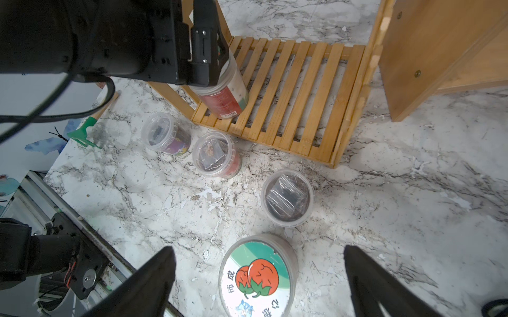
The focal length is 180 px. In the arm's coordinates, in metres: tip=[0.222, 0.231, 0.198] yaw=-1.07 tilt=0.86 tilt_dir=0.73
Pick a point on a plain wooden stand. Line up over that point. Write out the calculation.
Plain wooden stand: at (445, 53)
Going straight down, the gripper lands at: (287, 241)
Offset right in the picture ≈ 0.180 m
Offset up in the picture ≈ 0.173 m
Picture right, in the arm's axes = (cos(yaw), sin(yaw)) = (cos(-1.07), sin(-1.07)) = (0.480, -0.877)
Picture up, in the arm's axes = (-sin(yaw), cos(yaw)) = (0.877, 0.480)
Move = offset right × picture right + offset up × picture up = 0.180 × (0.480, -0.877) + 0.173 × (0.877, 0.480) = (0.238, -0.075) m
Target = tip + move = (0.222, 0.231) + (0.238, -0.075) = (0.460, 0.156) m
Length of the move = √(0.238² + (-0.075)²) = 0.250 m
Lined up already (within 0.02 m)? 0.250 ≥ 0.02, so no
